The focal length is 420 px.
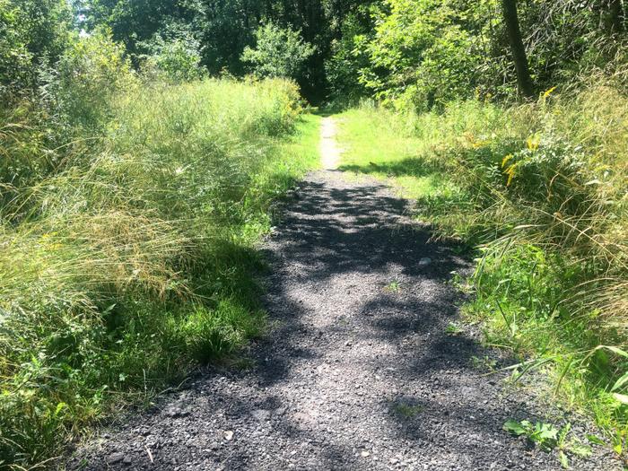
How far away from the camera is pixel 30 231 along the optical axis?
3035mm

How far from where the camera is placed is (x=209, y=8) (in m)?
31.2

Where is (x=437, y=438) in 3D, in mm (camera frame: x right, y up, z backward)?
(680, -1117, -2330)

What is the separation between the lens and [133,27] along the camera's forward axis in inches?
1494

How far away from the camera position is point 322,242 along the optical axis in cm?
536

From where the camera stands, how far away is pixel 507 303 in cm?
345

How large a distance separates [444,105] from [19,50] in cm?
883

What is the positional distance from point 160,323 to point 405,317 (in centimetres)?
198

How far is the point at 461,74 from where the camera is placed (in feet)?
30.7

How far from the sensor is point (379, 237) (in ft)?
17.9

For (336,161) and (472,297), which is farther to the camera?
(336,161)

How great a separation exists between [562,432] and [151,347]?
2.56m

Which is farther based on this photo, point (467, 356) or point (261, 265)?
point (261, 265)

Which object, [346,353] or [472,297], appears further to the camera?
[472,297]

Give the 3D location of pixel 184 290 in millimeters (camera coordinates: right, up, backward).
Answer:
(-1109, -468, -3617)

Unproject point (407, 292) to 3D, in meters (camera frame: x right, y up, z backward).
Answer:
(0.89, -0.54, -4.03)

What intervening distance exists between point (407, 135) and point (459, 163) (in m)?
6.25

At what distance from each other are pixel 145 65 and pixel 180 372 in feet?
29.9

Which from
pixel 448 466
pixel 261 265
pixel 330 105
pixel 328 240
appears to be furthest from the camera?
pixel 330 105

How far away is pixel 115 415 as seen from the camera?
2.45 metres

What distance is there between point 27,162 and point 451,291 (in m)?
4.38

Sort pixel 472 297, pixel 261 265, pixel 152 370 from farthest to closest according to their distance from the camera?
pixel 261 265, pixel 472 297, pixel 152 370

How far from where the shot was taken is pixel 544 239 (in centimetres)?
352
